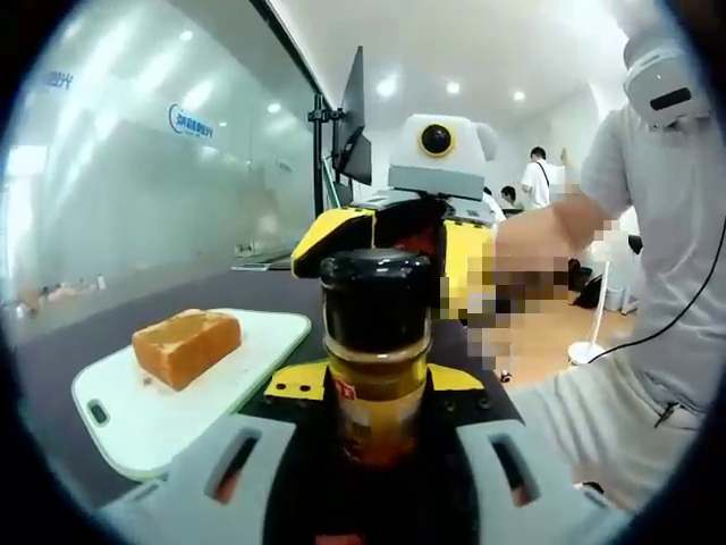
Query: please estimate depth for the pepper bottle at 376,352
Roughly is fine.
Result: 7 centimetres
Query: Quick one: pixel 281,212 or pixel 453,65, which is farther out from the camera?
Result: pixel 453,65
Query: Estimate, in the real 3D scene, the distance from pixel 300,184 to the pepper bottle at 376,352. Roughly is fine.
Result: 178 centimetres
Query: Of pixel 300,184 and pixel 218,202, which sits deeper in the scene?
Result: pixel 300,184
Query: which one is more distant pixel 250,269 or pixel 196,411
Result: pixel 250,269
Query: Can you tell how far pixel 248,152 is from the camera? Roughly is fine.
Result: 97 centimetres
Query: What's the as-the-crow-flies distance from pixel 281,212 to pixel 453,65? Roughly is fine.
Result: 206 centimetres
